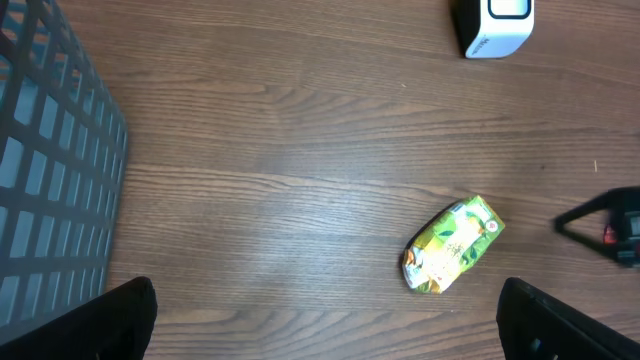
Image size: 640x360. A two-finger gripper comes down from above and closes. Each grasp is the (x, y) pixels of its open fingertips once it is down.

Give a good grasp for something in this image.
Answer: [[421, 218], [466, 273]]

